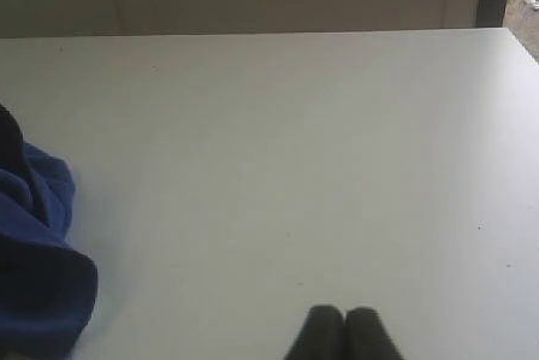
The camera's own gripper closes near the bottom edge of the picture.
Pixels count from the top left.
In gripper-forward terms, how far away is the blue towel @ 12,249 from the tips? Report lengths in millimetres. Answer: 191
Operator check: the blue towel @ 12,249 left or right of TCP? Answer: left
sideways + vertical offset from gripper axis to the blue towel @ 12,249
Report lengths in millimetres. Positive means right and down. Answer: [-173, 67]
